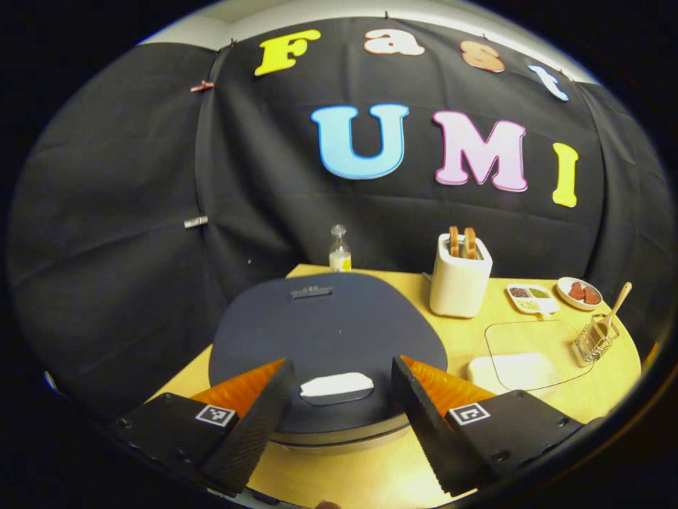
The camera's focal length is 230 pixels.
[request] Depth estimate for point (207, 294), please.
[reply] approx. 847 mm
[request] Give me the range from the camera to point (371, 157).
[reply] approx. 682 mm
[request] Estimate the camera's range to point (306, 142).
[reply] approx. 707 mm
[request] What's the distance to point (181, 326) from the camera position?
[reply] approx. 685 mm
